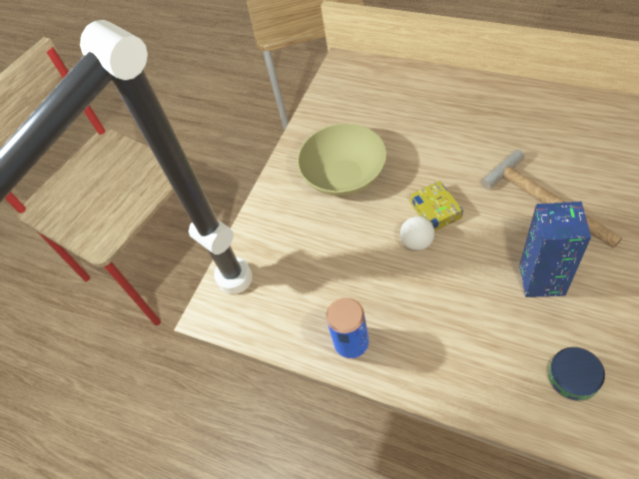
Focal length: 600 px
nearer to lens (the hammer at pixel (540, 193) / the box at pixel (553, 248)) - The box
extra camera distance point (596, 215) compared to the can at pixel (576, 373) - 19.9 centimetres
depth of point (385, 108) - 142.8 centimetres
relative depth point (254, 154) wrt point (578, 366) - 157.0 centimetres
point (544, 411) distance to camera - 99.9 centimetres
